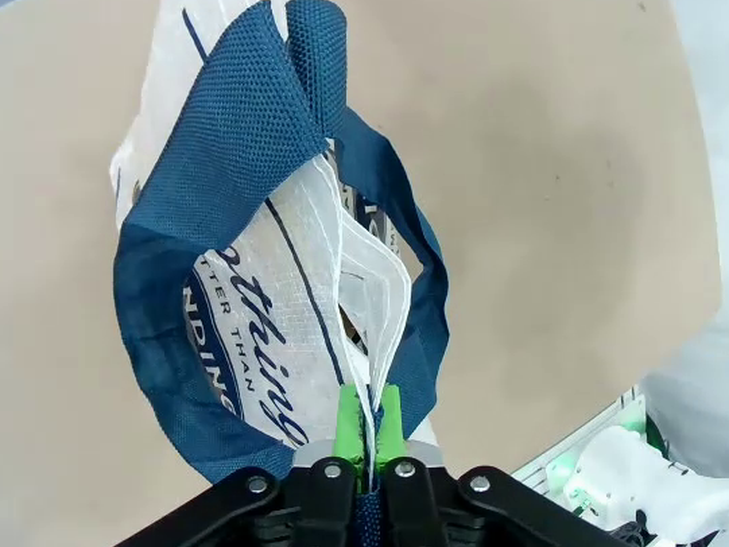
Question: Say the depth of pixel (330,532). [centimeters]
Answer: 7.9 centimeters.

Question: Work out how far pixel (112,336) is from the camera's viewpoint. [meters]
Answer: 0.347 meters.

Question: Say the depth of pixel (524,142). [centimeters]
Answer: 48.0 centimeters.

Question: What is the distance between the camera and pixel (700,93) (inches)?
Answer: 25.3 inches.

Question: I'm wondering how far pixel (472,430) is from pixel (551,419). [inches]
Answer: 4.6 inches.

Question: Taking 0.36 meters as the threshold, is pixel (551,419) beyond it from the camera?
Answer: Yes.

